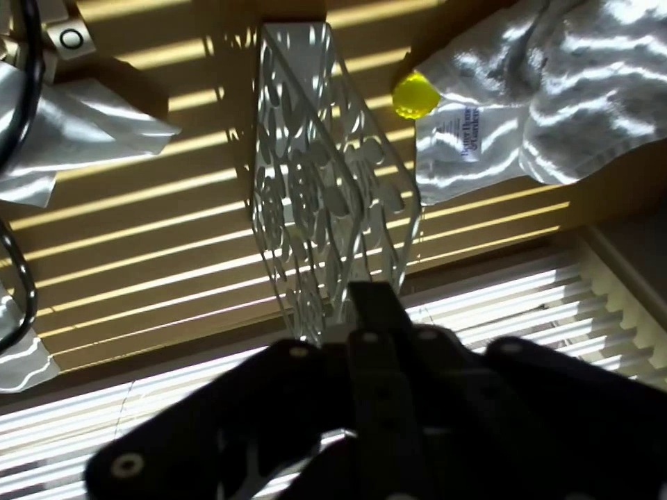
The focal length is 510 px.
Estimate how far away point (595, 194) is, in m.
0.476
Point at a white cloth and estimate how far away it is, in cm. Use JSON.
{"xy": [575, 78], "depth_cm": 32.4}
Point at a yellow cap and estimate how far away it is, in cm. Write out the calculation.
Location: (415, 94)
Endpoints: (396, 112), (429, 83)
Apparent size = √((429 − 396)² + (112 − 83)²) = 44 px
Actual size ≈ 2.8 cm
Distance from the camera = focal length × actual size ÷ apparent size = 510 × 2.8 ÷ 44 = 32.5 cm
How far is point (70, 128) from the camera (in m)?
0.293
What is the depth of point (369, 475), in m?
0.075
